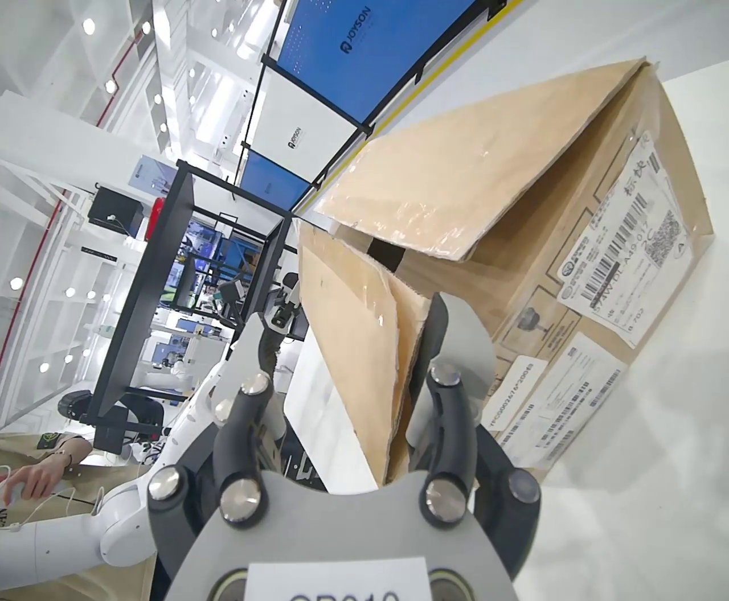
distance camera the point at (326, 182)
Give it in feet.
10.3 feet

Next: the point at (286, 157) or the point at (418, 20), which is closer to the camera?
the point at (418, 20)

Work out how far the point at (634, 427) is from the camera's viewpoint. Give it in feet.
0.6 feet

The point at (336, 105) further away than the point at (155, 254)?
yes

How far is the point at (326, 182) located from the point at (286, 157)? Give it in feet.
1.7 feet

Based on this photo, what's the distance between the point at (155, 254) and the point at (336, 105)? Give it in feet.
7.2 feet

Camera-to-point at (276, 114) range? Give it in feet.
8.0 feet

